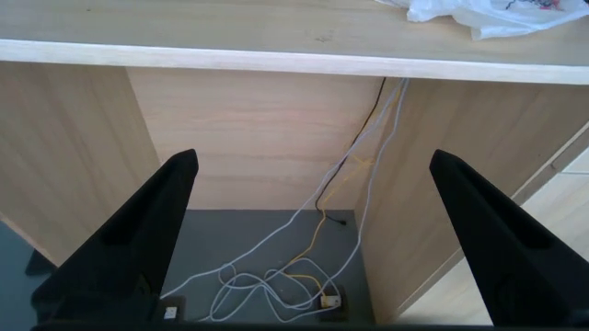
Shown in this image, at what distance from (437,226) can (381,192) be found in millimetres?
325

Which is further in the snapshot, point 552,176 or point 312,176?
point 312,176

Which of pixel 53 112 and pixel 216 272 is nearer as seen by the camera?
pixel 53 112

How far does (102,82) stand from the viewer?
0.702 m

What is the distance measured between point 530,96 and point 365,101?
1.562 feet

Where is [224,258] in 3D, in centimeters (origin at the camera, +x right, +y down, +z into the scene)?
(-27.1, 32.6, 117.4)

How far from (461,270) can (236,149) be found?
2.392 feet

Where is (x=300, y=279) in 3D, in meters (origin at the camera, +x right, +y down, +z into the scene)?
(0.017, 0.395, 1.144)

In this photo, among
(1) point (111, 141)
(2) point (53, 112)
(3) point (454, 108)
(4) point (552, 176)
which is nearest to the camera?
(4) point (552, 176)

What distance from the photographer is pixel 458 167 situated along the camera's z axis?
112 millimetres

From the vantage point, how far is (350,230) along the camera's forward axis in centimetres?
127.4

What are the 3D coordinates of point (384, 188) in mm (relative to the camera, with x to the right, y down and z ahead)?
(287, 52, 1007)

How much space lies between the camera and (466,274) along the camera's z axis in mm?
669

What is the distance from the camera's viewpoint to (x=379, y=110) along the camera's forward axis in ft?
3.011

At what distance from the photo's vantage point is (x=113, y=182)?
0.752 m

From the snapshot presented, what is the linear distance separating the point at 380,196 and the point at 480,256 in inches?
37.91

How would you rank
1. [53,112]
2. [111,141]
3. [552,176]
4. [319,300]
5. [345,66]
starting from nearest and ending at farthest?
[345,66], [552,176], [53,112], [111,141], [319,300]

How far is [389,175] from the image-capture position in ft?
3.169

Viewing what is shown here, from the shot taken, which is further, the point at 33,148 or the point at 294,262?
the point at 294,262

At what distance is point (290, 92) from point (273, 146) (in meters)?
0.220

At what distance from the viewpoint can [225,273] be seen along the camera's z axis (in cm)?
114.2

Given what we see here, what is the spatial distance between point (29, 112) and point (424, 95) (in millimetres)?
797

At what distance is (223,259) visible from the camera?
3.843 ft
